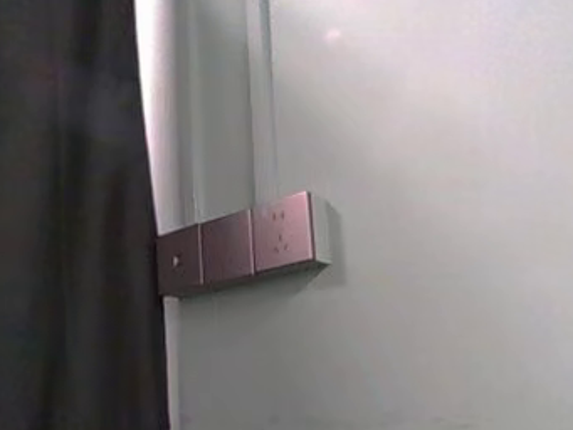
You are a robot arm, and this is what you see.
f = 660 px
- Report the depth value at pixel (34, 316). Report lengths in mm.
- 841mm
- Please report the distance between the lens and pixel (363, 93). Report lengths in mm.
- 816mm
- How far back from the lens is pixel (464, 264) (mm)?
- 707mm
